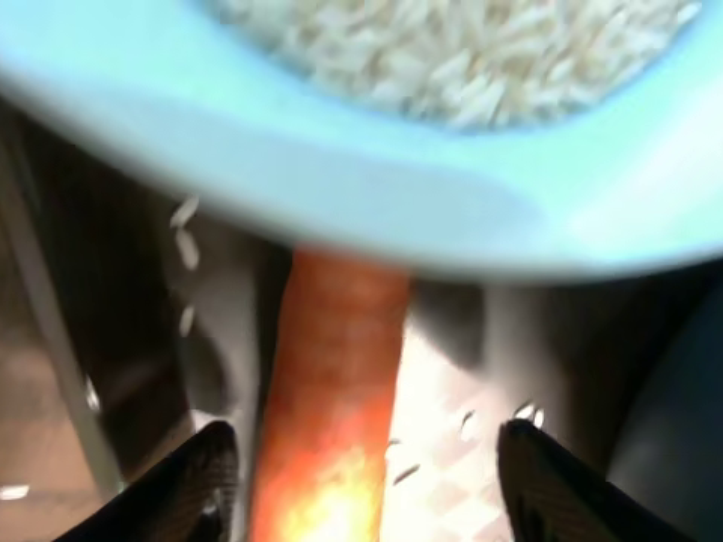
What's the range from the camera to the spot at pixel (26, 211)?
A: 0.079 m
B: 0.157 m
A
does the camera sit more than 0.056 m from the spot at pixel (443, 423)
A: No
B: Yes
B
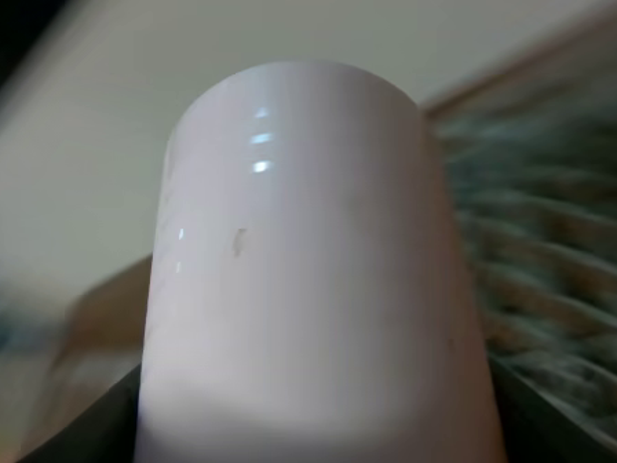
What's the range from the camera to the spot at pixel (160, 29)?
A: 0.548 m
B: 0.360 m
A
does the camera sit more than 0.7 m from the spot at pixel (506, 94)
A: No
B: Yes
A
